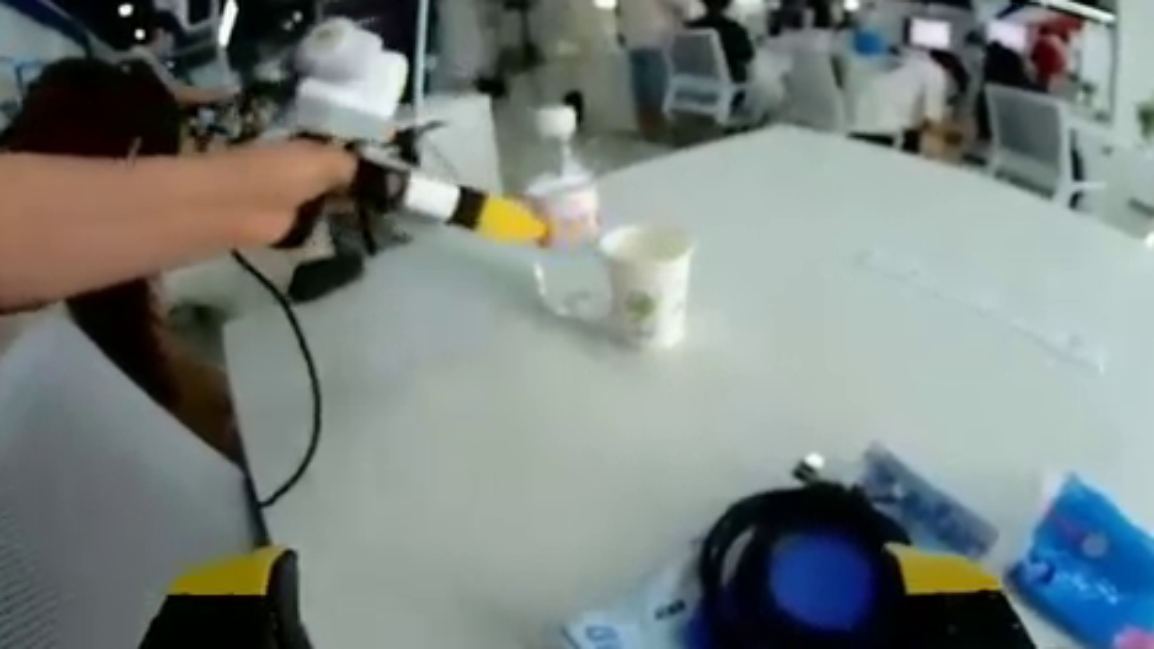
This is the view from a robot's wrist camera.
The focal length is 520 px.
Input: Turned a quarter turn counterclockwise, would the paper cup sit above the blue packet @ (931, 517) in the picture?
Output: No.
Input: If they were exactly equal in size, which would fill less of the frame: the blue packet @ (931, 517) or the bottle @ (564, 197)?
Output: The bottle.
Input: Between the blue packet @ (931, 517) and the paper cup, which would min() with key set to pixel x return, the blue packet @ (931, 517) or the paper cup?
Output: The paper cup.
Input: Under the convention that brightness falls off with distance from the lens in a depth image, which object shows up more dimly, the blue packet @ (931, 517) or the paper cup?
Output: The paper cup.
